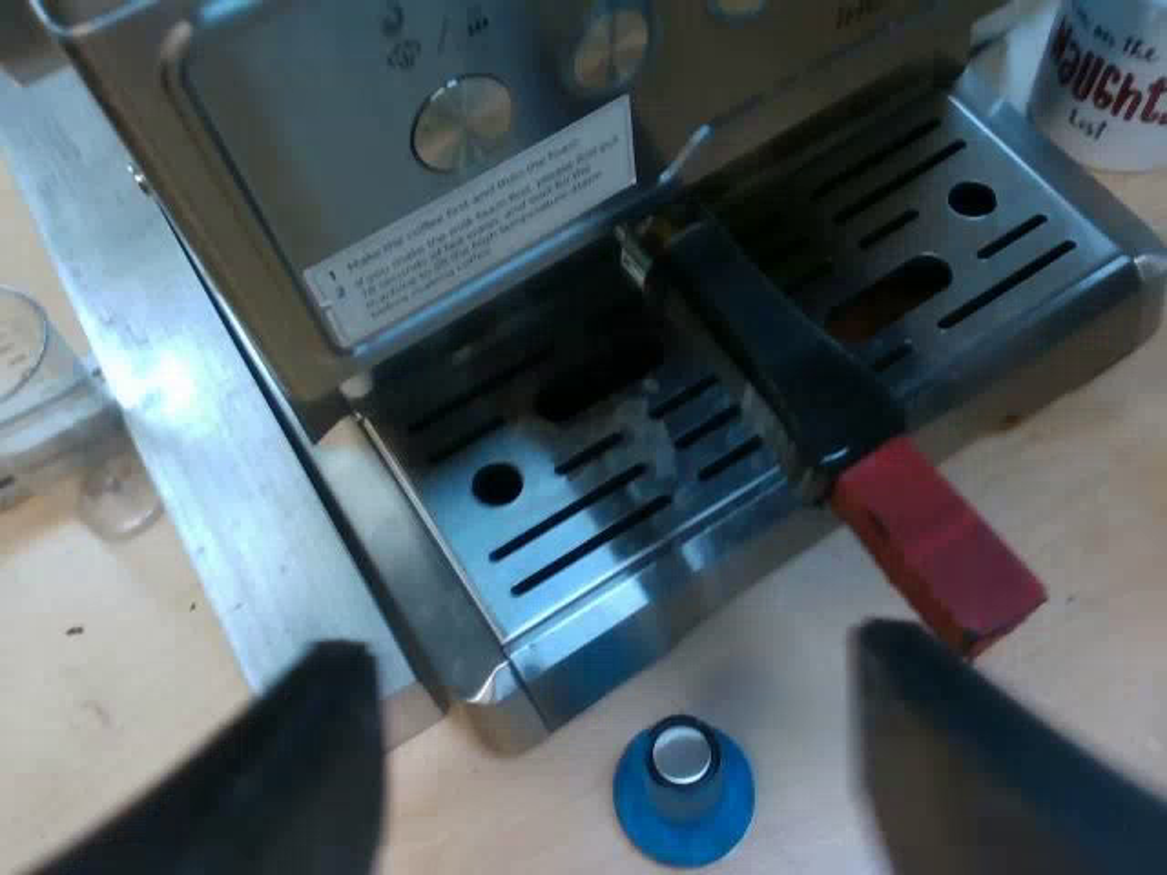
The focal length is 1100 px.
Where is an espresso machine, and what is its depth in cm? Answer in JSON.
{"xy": [456, 219], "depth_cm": 20.6}
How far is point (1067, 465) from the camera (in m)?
0.451
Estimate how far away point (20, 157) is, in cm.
50.3
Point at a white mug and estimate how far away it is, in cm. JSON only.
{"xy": [1104, 82], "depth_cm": 47.5}
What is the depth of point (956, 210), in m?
0.453
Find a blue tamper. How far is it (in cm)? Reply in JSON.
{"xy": [681, 793], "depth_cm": 34.1}
